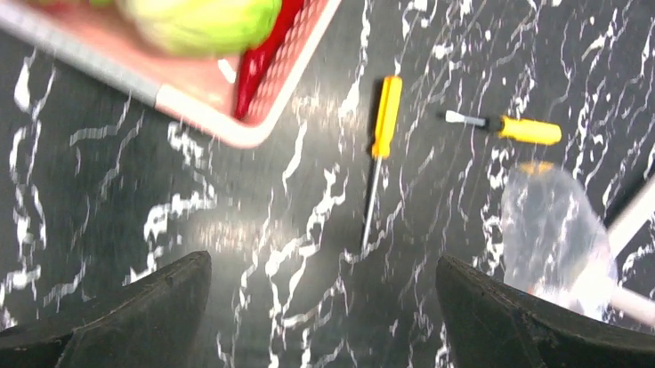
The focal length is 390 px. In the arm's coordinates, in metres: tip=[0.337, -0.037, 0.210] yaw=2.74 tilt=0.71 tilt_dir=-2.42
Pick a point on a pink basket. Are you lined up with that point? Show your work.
Pink basket: pixel (66, 35)
Spot straight below the gripper: (244, 183)
Offset right in the image ≈ -0.098 m
Offset up in the image ≈ 0.094 m
Image right, in the arm's axes = (cos(yaw), sin(yaw)) = (cos(2.74), sin(2.74)) = (-0.920, 0.391)
Image up, in the arm's axes = (-sin(yaw), cos(yaw)) = (-0.391, -0.920)
Move = offset right * image right + offset up * image up = -0.098 * (-0.920, 0.391) + 0.094 * (-0.391, -0.920) = (0.053, -0.125) m
Goal = tip + move = (0.337, -0.037) + (0.053, -0.125) = (0.390, -0.162) m
Distance to move = sqrt(0.053^2 + (-0.125)^2) = 0.136 m
Lined up (within 0.02 m)? 0.136 >= 0.02, so no
